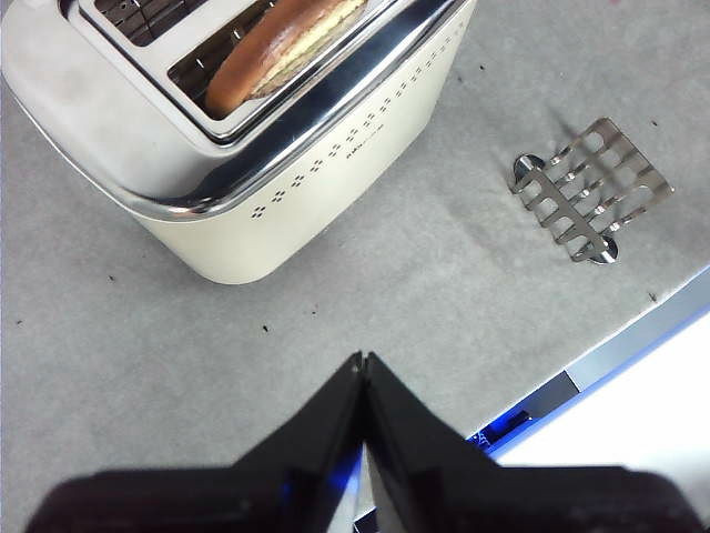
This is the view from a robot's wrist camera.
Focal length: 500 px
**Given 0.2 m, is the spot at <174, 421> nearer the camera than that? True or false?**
False

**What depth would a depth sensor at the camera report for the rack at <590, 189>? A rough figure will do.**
0.44 m

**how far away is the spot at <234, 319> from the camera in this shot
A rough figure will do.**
0.39 m

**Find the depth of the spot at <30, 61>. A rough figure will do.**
0.22 m

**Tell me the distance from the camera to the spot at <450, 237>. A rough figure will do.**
0.42 m

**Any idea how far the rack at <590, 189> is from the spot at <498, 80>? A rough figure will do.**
0.13 m

